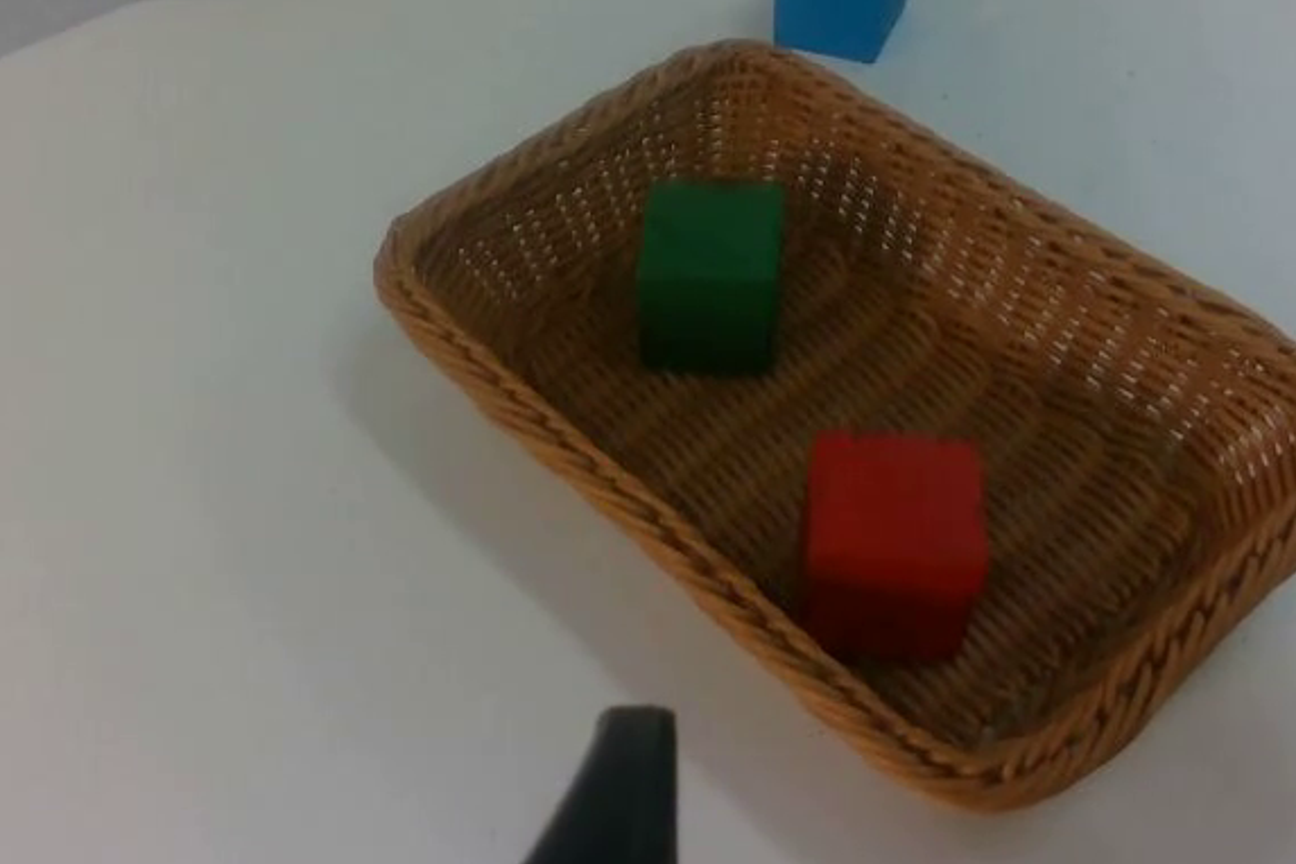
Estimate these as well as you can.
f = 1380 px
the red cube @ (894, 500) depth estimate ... 40.7 centimeters.
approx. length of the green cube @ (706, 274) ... 6.8 centimeters.
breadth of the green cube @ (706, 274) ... 4.8 centimeters.
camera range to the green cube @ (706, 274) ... 47.3 centimeters.
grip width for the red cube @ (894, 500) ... 5.2 centimeters.
